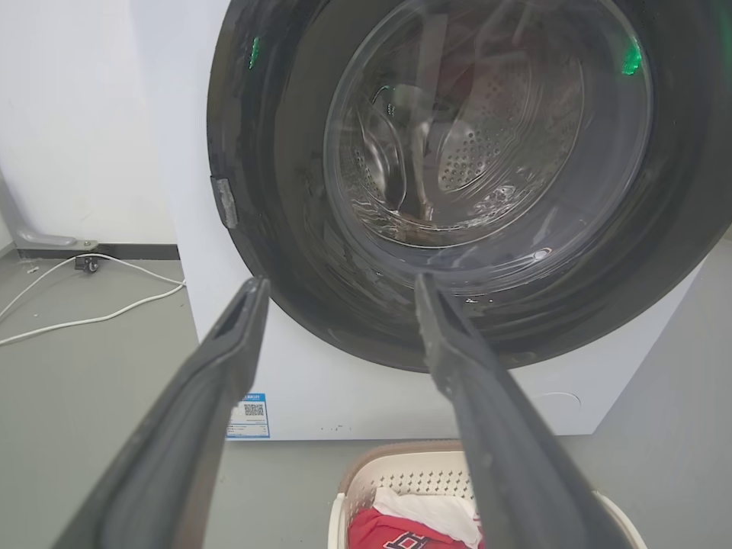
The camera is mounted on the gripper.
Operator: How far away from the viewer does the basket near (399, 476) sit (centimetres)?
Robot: The basket near (399, 476) is at a depth of 49.3 cm.
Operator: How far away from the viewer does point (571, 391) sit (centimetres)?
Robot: Point (571, 391) is at a depth of 57.2 cm.
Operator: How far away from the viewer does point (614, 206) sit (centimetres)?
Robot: Point (614, 206) is at a depth of 38.5 cm.
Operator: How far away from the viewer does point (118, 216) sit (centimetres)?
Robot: Point (118, 216) is at a depth of 100.8 cm.
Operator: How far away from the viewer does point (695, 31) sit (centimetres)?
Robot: Point (695, 31) is at a depth of 28.2 cm.
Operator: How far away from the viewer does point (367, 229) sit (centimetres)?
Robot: Point (367, 229) is at a depth of 41.3 cm.
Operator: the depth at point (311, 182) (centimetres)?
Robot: The camera sees point (311, 182) at a depth of 35.5 cm.
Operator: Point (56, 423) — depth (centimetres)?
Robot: The z-distance from the camera to point (56, 423) is 63.4 cm.
